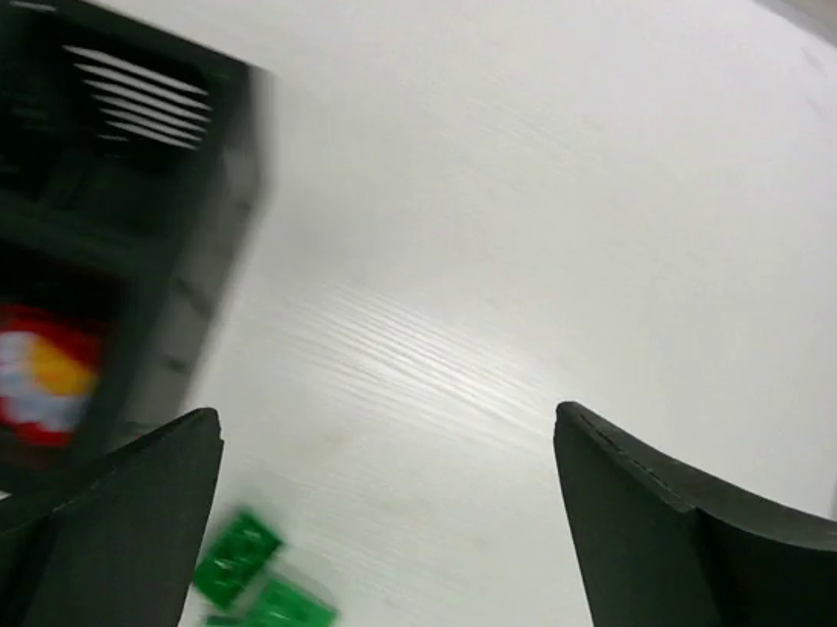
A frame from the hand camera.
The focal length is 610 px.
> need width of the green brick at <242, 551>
0.028m.
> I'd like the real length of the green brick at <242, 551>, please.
0.047m.
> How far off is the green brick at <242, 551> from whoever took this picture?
0.325m.
